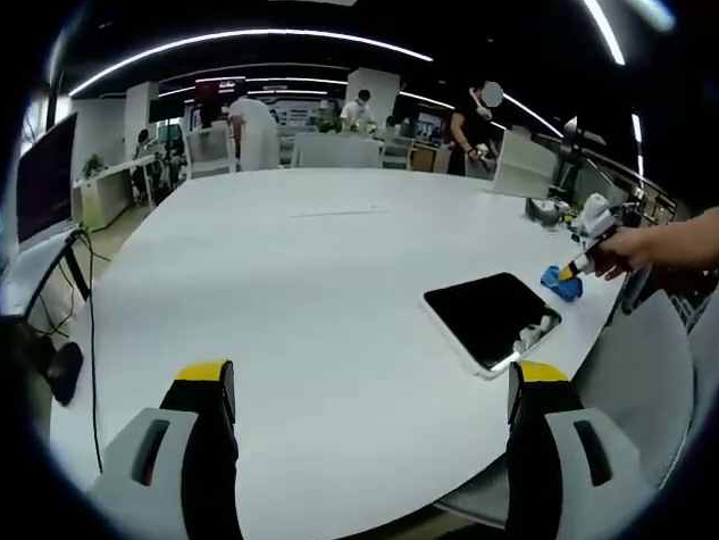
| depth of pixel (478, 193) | 105.2 cm. |
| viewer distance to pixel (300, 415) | 19.4 cm. |
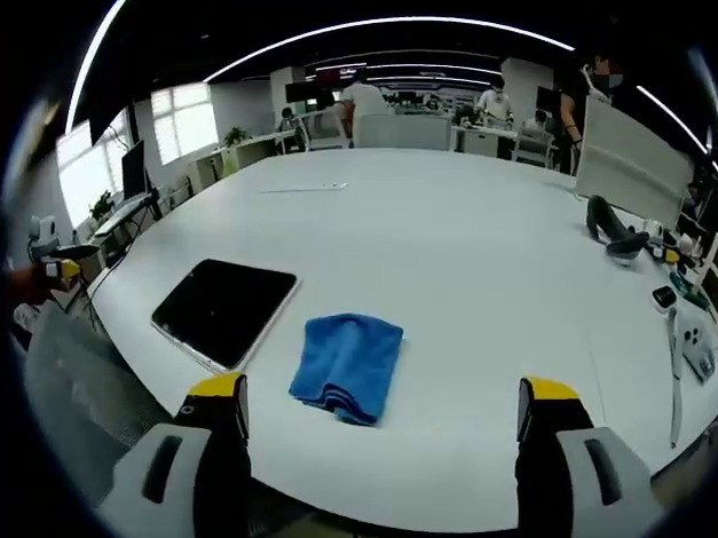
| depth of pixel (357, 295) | 27.7 cm. |
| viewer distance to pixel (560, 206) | 46.0 cm. |
